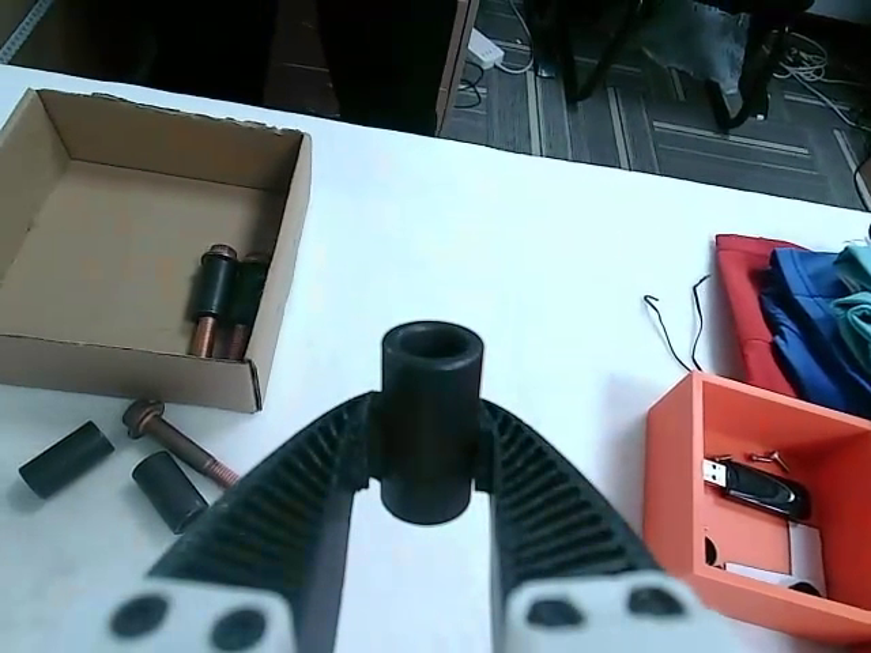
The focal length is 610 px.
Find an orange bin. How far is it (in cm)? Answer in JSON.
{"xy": [682, 425], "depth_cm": 29.6}
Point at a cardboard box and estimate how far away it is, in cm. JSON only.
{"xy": [119, 189], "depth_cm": 35.9}
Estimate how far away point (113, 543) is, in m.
0.264
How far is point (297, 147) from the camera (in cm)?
35.2
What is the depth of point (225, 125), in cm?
34.1
